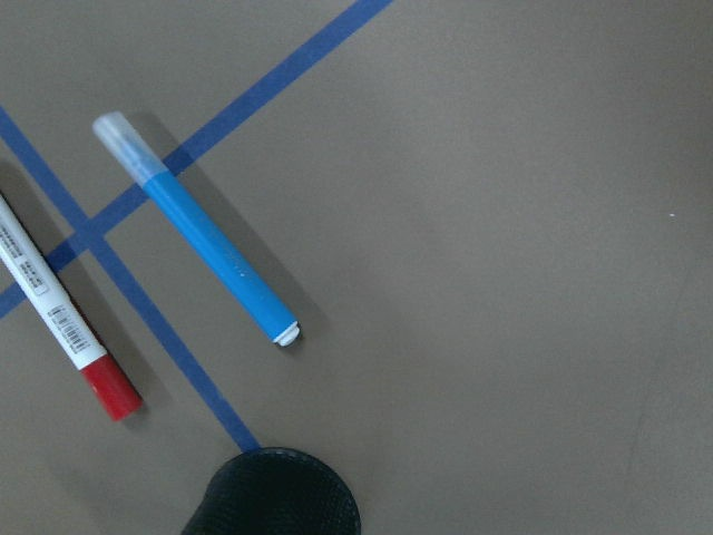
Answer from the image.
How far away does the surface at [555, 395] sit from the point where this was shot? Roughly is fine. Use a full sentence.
Relative to the camera, the surface at [555, 395] sits at a depth of 241 millimetres.
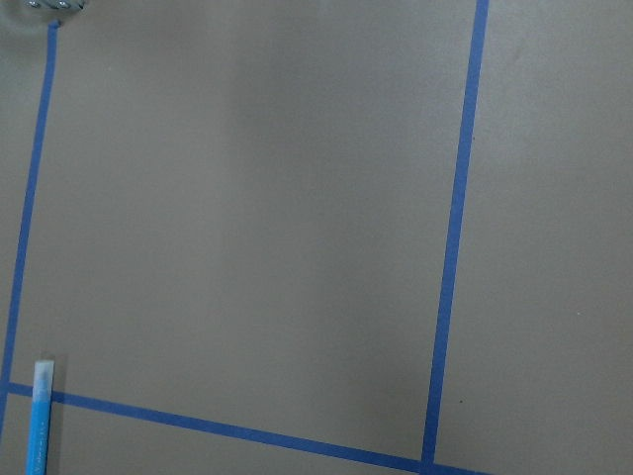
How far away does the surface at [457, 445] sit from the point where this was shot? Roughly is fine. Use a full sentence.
Relative to the camera, the surface at [457, 445] sits at a depth of 364 millimetres.
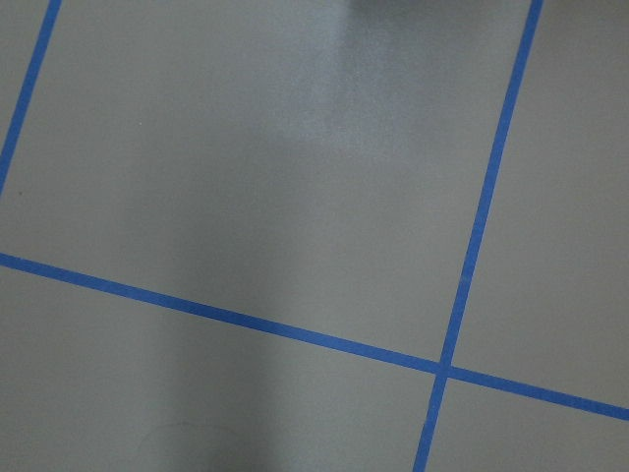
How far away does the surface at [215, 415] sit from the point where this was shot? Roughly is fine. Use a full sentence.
Relative to the camera, the surface at [215, 415] sits at a depth of 375 millimetres.
